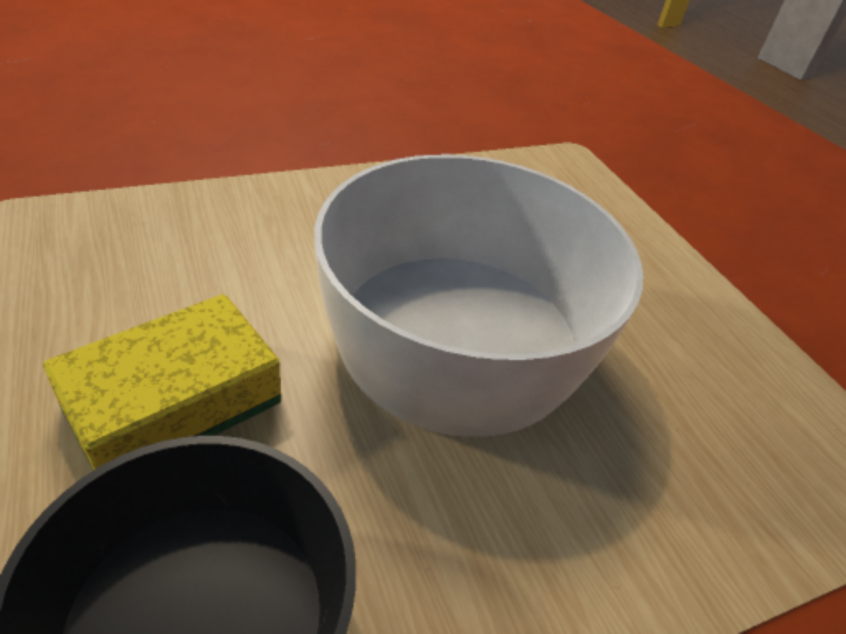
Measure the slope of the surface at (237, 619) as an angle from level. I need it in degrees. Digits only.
0
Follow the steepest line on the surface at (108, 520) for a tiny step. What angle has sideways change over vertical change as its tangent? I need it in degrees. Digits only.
19
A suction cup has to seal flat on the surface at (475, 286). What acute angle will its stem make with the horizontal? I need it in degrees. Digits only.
90
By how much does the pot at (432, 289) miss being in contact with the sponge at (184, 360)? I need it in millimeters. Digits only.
29
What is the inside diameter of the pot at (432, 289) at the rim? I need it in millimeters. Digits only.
154
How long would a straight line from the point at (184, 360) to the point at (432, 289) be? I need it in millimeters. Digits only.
151
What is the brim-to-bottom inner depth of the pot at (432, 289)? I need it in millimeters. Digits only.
65
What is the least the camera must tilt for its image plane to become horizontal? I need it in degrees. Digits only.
47
